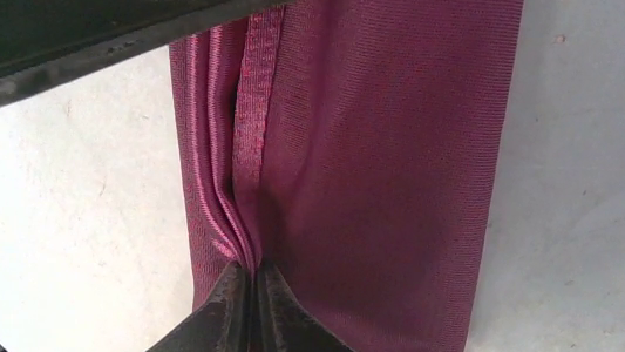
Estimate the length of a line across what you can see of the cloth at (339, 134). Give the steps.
Actual size: about 8.3 cm
Opposite edges: (174, 107), (495, 161)
Size in pixels = sqrt((495 - 174)^2 + (161 - 107)^2) = 326 px
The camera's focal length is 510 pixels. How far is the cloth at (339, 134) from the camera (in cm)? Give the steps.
Depth = focal length * actual size / size in pixels = 510 * 8.3 / 326 = 13.0 cm
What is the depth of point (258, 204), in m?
0.14
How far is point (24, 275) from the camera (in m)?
0.22
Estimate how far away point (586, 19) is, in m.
0.10
